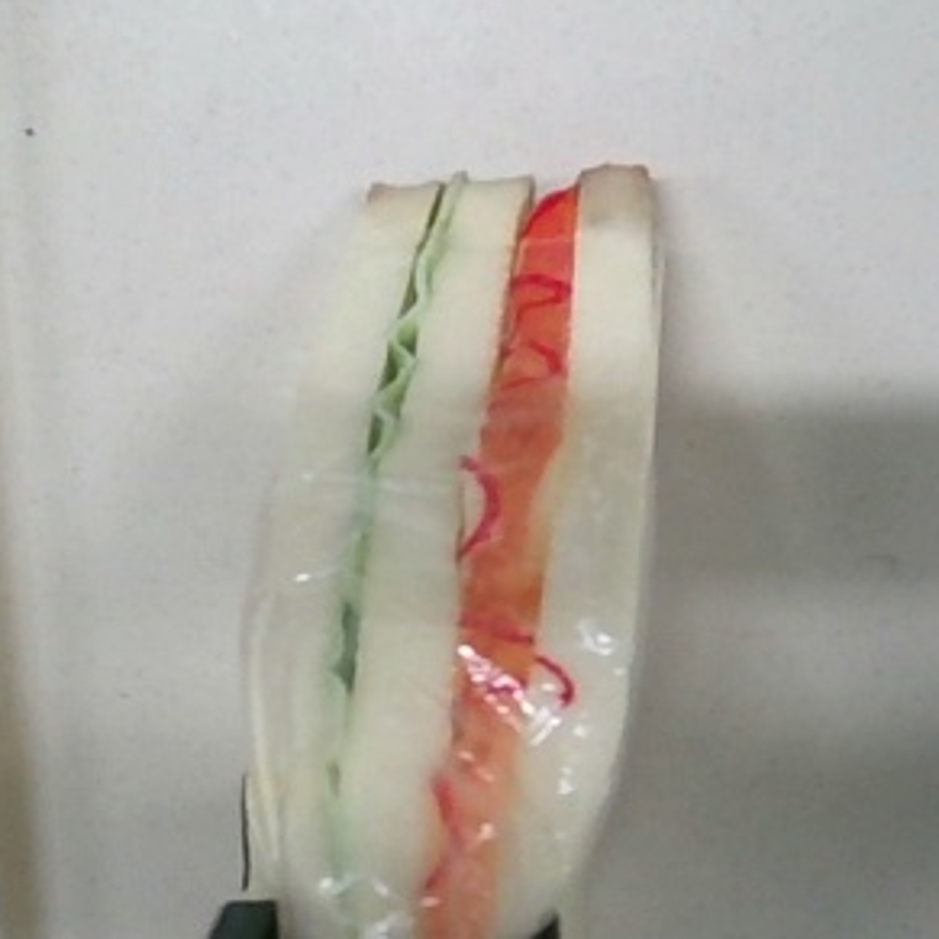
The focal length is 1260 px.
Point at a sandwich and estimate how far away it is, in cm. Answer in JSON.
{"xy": [450, 617], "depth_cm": 14.6}
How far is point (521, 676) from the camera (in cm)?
14.3
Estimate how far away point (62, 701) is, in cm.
23.5
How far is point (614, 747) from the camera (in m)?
0.14
